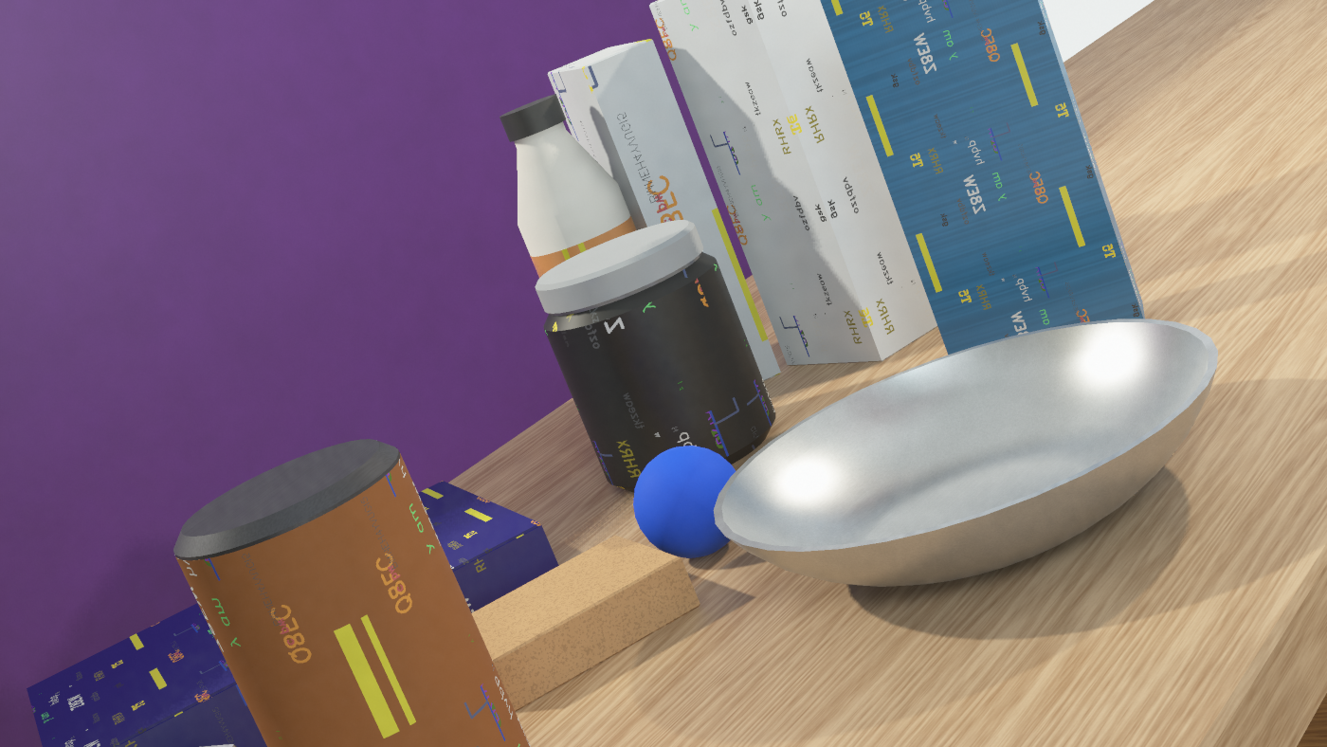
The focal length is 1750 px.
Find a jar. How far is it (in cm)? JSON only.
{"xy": [654, 351], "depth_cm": 74.6}
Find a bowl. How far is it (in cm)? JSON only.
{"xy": [972, 455], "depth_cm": 64.2}
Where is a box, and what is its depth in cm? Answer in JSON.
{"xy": [582, 615], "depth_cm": 60.2}
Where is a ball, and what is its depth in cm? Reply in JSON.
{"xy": [681, 501], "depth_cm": 64.7}
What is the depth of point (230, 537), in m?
0.451
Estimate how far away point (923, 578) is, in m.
0.533
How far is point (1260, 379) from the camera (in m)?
0.623
